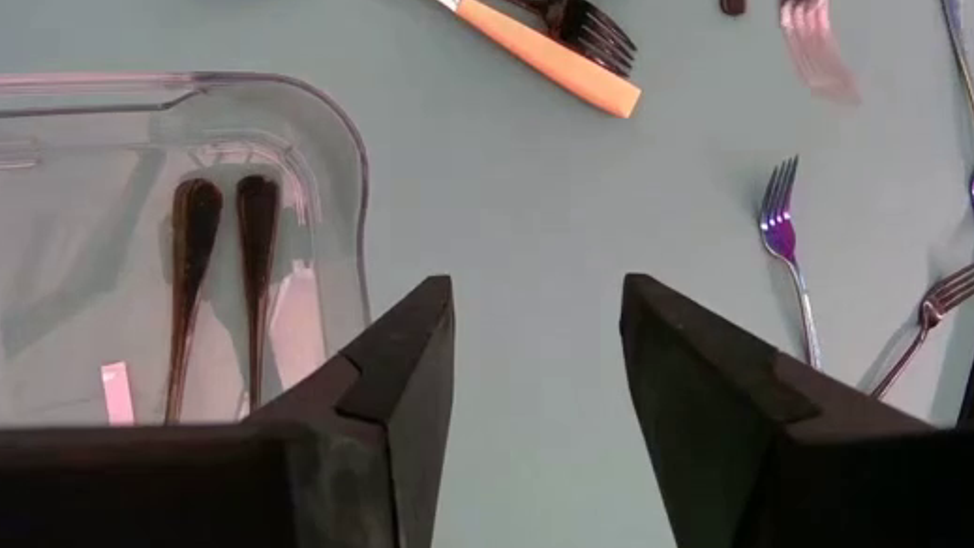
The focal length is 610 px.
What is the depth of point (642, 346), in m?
0.10
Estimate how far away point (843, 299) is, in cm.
41.1
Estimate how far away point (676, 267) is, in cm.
36.2
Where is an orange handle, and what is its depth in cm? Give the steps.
Pixel: (552, 59)
Edge pixels: (457, 7), (634, 106)
Size in pixels = √((634 − 457)² + (106 − 7)²) = 203 px
Physical size ≈ 10.9 cm
Distance = focal length × physical size / size in pixels = 610 × 10.9 / 203 = 32.8 cm
